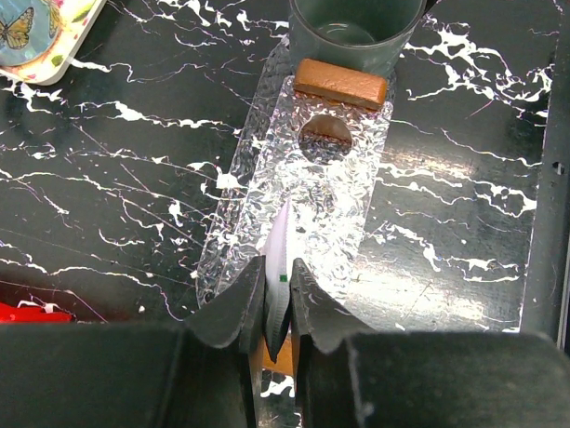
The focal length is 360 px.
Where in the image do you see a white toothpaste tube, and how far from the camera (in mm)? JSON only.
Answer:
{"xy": [283, 240], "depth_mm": 115}

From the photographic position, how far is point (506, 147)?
0.31 m

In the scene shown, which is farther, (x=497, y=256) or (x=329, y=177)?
(x=497, y=256)

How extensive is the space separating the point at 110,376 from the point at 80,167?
324 millimetres

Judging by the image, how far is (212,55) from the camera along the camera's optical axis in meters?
0.33

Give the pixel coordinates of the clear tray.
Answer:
[341, 162]

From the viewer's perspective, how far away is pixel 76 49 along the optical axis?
0.33m

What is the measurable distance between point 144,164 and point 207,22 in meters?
0.15

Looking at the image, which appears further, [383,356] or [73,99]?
[73,99]

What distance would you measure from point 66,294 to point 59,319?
0.02m

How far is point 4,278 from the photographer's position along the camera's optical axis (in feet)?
0.94

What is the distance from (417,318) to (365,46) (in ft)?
0.66

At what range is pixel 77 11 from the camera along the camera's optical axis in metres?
0.34

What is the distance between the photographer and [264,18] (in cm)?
33.8

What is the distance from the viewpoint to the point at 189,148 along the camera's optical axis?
0.31 metres

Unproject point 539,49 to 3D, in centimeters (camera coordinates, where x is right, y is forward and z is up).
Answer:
(23.3, 33.2, 15.0)

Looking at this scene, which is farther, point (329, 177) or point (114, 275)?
point (114, 275)

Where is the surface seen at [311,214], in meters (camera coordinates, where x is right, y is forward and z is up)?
(0.017, 0.230, 0.000)

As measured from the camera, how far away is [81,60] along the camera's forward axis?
0.33 m
